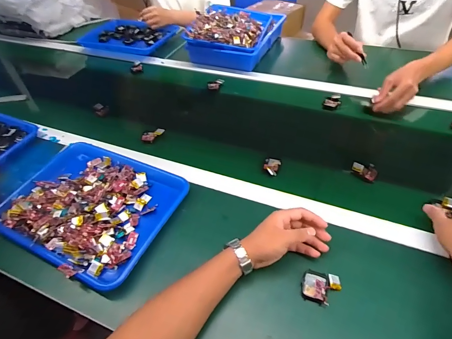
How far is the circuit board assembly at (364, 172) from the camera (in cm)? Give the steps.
Opposite edges: (351, 166), (377, 176)
Real size ≈ 5.7 cm
Size in the image = √((377 - 351)² + (176 - 166)²) = 28 px
Focal length ≈ 290 px
Depth = focal length · real size / size in the image = 290 · 5.7 / 28 = 59.0 cm
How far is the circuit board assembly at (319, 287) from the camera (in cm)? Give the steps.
Opposite edges: (301, 287), (341, 287)
Real size ≈ 6.3 cm
Size in the image = 341 - 301 = 40 px
Depth = focal length · real size / size in the image = 290 · 6.3 / 40 = 45.7 cm
